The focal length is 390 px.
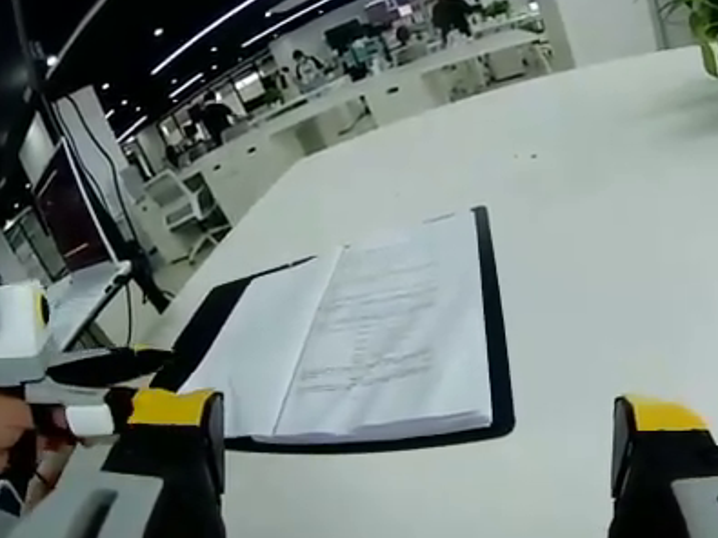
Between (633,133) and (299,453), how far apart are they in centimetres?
60.2

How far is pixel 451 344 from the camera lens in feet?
0.98

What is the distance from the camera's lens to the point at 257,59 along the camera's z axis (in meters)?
5.43

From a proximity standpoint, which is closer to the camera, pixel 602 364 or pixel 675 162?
pixel 602 364

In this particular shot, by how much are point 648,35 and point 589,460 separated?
3.06 meters

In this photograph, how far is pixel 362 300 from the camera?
0.41 metres

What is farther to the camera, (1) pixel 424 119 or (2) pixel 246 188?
(2) pixel 246 188

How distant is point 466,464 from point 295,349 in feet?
0.73

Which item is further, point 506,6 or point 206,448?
point 506,6

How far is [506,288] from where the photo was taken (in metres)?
0.34

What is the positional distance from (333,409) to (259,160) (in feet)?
8.41

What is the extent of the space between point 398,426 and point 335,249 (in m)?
0.33

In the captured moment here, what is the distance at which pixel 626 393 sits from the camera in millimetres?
199

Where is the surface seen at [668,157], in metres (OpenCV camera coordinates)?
(0.394, -0.138, 0.360)

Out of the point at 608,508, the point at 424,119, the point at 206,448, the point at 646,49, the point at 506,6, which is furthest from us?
the point at 506,6

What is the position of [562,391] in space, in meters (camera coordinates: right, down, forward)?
(0.137, 0.088, 0.229)

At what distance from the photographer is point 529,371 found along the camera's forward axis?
0.26 metres

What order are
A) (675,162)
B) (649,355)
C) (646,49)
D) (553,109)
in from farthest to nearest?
(646,49) > (553,109) > (675,162) > (649,355)

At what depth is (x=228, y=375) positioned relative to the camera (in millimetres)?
422

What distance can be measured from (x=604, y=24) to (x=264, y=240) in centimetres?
269.7

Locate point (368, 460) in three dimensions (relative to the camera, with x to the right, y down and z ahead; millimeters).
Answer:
(3, 144, 262)

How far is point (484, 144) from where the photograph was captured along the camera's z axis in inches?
25.60

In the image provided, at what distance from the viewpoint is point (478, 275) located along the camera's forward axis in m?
0.36
